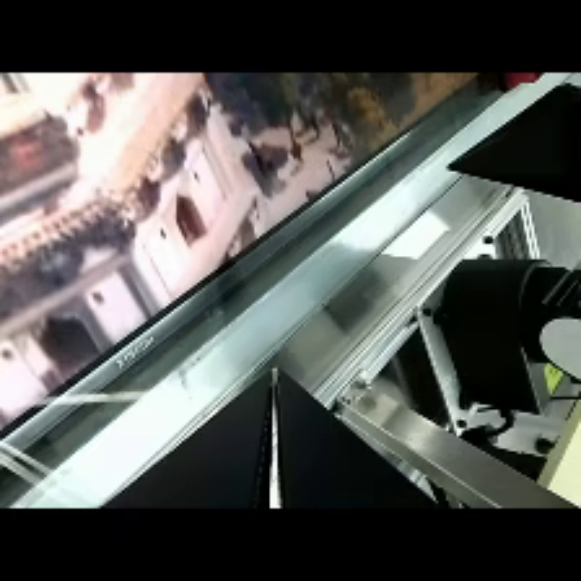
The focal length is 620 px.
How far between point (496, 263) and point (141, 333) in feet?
1.09

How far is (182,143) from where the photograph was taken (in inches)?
16.11

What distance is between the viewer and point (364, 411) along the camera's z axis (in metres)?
0.45

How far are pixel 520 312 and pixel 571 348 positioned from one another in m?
0.05

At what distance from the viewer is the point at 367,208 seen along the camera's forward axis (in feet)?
1.73

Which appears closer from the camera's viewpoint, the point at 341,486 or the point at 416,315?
the point at 341,486

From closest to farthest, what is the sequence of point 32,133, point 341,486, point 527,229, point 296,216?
point 341,486
point 32,133
point 296,216
point 527,229

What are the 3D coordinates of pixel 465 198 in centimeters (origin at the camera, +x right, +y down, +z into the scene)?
(19.7, -10.3, 63.0)

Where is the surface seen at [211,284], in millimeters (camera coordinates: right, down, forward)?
(-41, -11, 430)

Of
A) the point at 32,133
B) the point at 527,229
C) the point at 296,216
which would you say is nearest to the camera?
the point at 32,133

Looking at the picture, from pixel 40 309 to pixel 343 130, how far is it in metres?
0.29

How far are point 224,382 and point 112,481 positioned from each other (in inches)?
3.86

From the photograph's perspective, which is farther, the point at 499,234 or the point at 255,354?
the point at 499,234

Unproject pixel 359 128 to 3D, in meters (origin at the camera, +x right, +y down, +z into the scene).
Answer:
(0.074, -0.145, 0.525)

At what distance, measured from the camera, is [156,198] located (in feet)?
1.30

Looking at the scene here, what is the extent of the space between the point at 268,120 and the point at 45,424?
368mm

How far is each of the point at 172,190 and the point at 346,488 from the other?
0.33 meters

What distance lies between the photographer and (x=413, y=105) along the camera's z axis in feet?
1.88

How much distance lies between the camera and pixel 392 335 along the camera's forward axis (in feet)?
1.69

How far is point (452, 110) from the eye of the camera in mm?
616

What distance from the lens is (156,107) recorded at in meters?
0.39

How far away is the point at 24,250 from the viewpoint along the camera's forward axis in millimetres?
342

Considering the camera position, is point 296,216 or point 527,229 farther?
point 527,229
